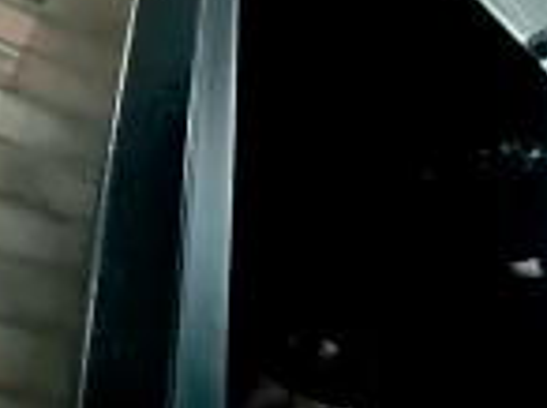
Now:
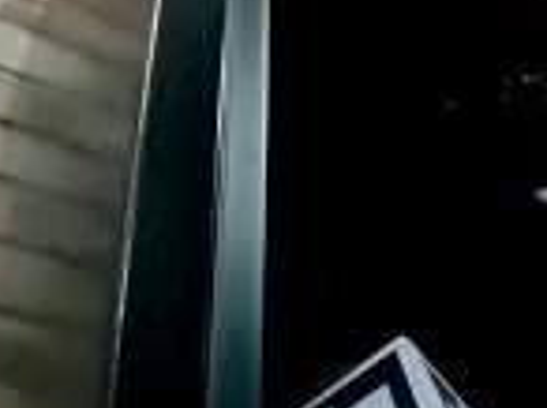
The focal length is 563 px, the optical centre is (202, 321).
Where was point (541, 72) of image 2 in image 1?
[519, 141]
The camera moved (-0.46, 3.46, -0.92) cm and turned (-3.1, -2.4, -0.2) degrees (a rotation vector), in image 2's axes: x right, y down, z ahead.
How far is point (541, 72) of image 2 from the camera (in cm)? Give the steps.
Match in image 1: (519, 141)
Lens distortion: too large to triangulate
Depth ≈ 37.8 cm
